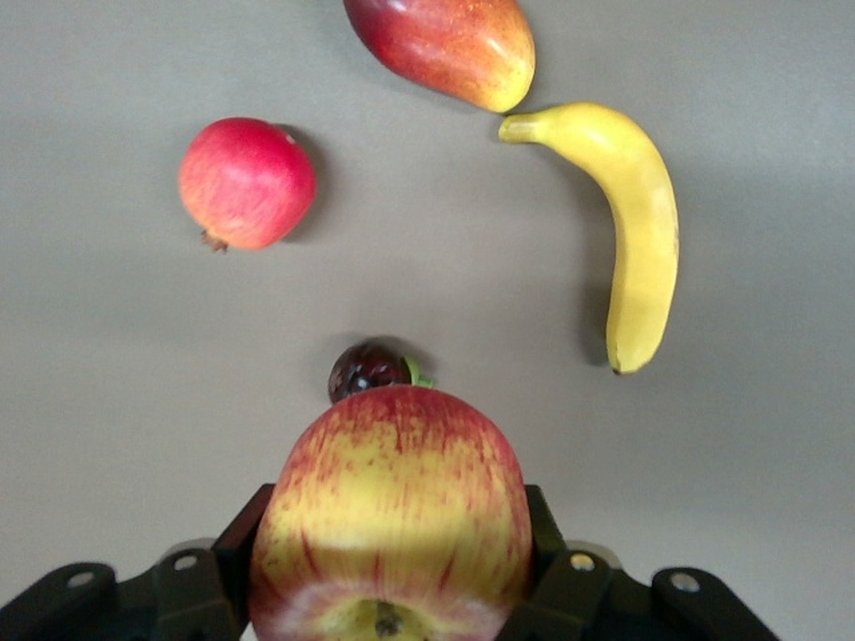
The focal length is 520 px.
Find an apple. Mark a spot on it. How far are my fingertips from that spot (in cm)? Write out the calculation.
Where the fingertips would meet: at (399, 521), depth ≈ 16.4 cm
Apple: at (396, 526), depth ≈ 10.3 cm
Ahead = object depth − fingertip depth = 10.3 − 16.4 = -6.1 cm
Right of the fingertips ≈ 0.3 cm
Down from the fingertips ≈ -2.2 cm
Distance = √(ahead² + right² + down²) = √((-6.1)² + 0.3² + (-2.2)²) = 6.5 cm
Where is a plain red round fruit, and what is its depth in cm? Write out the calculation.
Position in the image: (247, 180)
Edge pixels: (190, 213), (302, 148)
Size in the image = √((302 − 190)² + (213 − 148)²) = 129 px
Real size ≈ 7.7 cm
Depth = focal length × real size / size in the image = 520 × 7.7 / 129 = 31.0 cm
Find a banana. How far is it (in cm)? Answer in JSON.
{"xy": [595, 136], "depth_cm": 30.4}
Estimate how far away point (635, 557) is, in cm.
44.9
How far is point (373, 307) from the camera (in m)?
0.385
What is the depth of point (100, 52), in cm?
33.6
